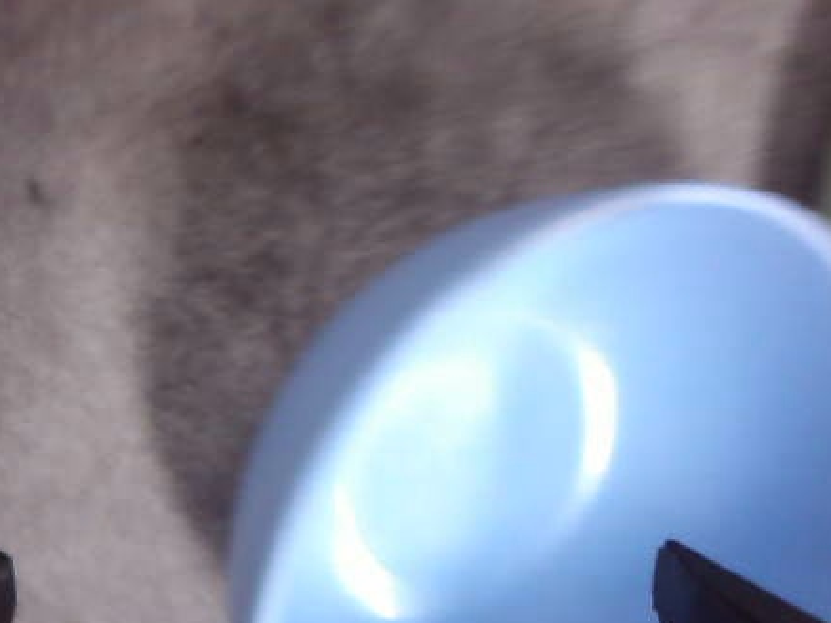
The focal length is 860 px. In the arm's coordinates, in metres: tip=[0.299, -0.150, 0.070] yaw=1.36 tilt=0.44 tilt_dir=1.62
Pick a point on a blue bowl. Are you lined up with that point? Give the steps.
Blue bowl: at (587, 380)
Going straight down, the gripper lands at: (234, 457)
Offset right in the picture ≈ 0.078 m
Offset up in the picture ≈ 0.008 m
Picture right, in the arm's axes = (cos(yaw), sin(yaw)) = (cos(1.36), sin(1.36)) = (0.209, 0.978)
Picture up, in the arm's axes = (-sin(yaw), cos(yaw)) = (-0.978, 0.209)
Move = offset right × picture right + offset up × picture up = 0.078 × (0.209, 0.978) + 0.008 × (-0.978, 0.209) = (0.008, 0.078) m
Goal = tip + move = (0.299, -0.150) + (0.008, 0.078) = (0.307, -0.072) m
Distance to move = √(0.008² + 0.078²) = 0.078 m
Lined up (within 0.02 m)? 0.078 ≥ 0.02, so no
